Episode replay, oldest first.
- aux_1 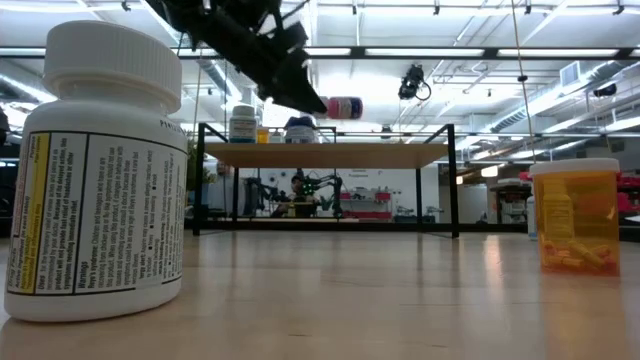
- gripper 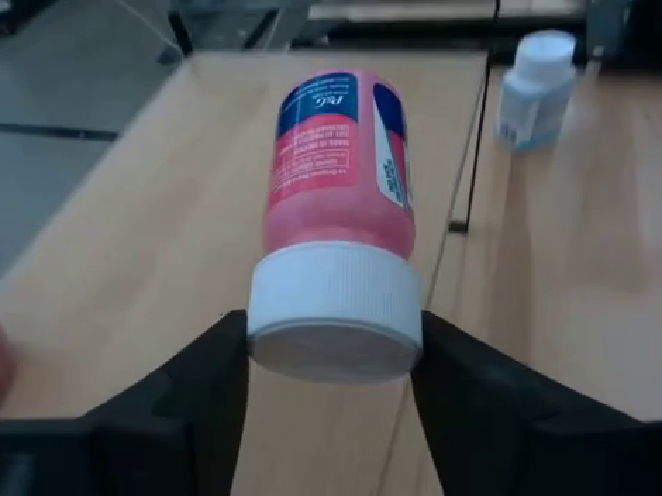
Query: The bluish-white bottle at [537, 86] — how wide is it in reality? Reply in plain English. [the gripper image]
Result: About 54 millimetres.
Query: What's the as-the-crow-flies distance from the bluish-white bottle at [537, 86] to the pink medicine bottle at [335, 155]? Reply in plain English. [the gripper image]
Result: Roughly 335 millimetres.
